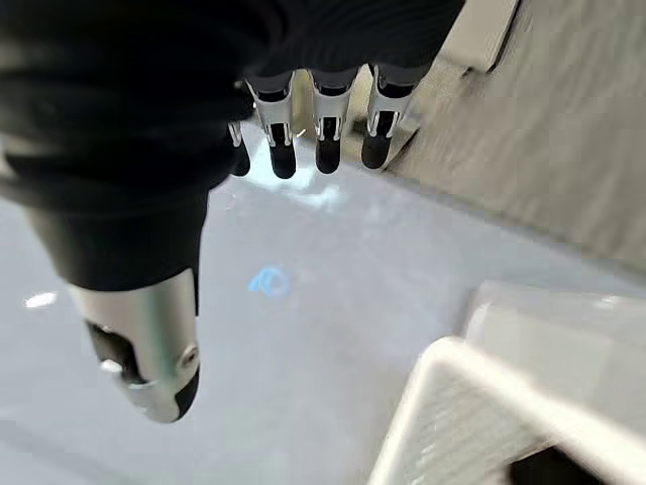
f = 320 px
**Is the surface at (248, 419) further away from the camera than the surface at (178, 206)? Reply YES or NO.**
YES

**The surface at (322, 315) nearer to the lens than the surface at (121, 388)? Reply YES or NO.**
NO

**From where this photo was taken, how far away is the surface at (327, 411) (centimeters)? Roughly is fine.**
50 cm

**Check whether the distance from the camera to the surface at (354, 252) exceeds 30 cm. Reply YES or NO.**
YES

**Less than 70 cm between the lens and the surface at (244, 403)? Reply YES or NO.**
YES

